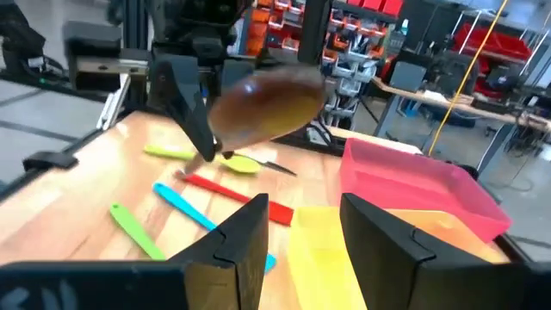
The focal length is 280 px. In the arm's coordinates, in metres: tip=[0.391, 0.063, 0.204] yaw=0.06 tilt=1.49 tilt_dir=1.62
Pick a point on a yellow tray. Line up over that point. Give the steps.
Yellow tray: at (336, 283)
Where the gripper would land: below the image
Offset right in the image ≈ 0.103 m
Offset up in the image ≈ 0.148 m
Image right, in the arm's axes = (cos(yaw), sin(yaw)) = (cos(0.06), sin(0.06)) = (0.998, 0.060)
Image up, in the arm's axes = (-sin(yaw), cos(yaw)) = (-0.060, 0.998)
Move = offset right * image right + offset up * image up = 0.103 * (0.998, 0.060) + 0.148 * (-0.060, 0.998) = (0.094, 0.154) m
Target = tip + move = (0.391, 0.063) + (0.094, 0.154) = (0.485, 0.217) m
Distance to move = sqrt(0.094^2 + 0.154^2) = 0.180 m
Already lined up (within 0.02 m)? 0.180 >= 0.02, so no
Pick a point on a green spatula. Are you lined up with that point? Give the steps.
Green spatula: at (121, 214)
Where the gripper would land: below the image
Offset right in the image ≈ -0.169 m
Offset up in the image ≈ 0.187 m
Image right, in the arm's axes = (cos(yaw), sin(yaw)) = (cos(0.06), sin(0.06)) = (0.998, 0.060)
Image up, in the arm's axes = (-sin(yaw), cos(yaw)) = (-0.060, 0.998)
Move = offset right * image right + offset up * image up = -0.169 * (0.998, 0.060) + 0.187 * (-0.060, 0.998) = (-0.180, 0.176) m
Target = tip + move = (0.391, 0.063) + (-0.180, 0.176) = (0.211, 0.239) m
Distance to move = sqrt((-0.180)^2 + 0.176^2) = 0.252 m
Lined up (within 0.02 m)? 0.252 >= 0.02, so no
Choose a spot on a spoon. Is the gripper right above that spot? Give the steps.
Spoon: at (244, 164)
Where the gripper would land: below the image
Offset right in the image ≈ -0.037 m
Offset up in the image ≈ 0.355 m
Image right, in the arm's axes = (cos(yaw), sin(yaw)) = (cos(0.06), sin(0.06)) = (0.998, 0.060)
Image up, in the arm's axes = (-sin(yaw), cos(yaw)) = (-0.060, 0.998)
Move = offset right * image right + offset up * image up = -0.037 * (0.998, 0.060) + 0.355 * (-0.060, 0.998) = (-0.058, 0.352) m
Target = tip + move = (0.391, 0.063) + (-0.058, 0.352) = (0.333, 0.415) m
Distance to move = sqrt((-0.058)^2 + 0.352^2) = 0.357 m
Lined up (within 0.02 m)? 0.357 >= 0.02, so no
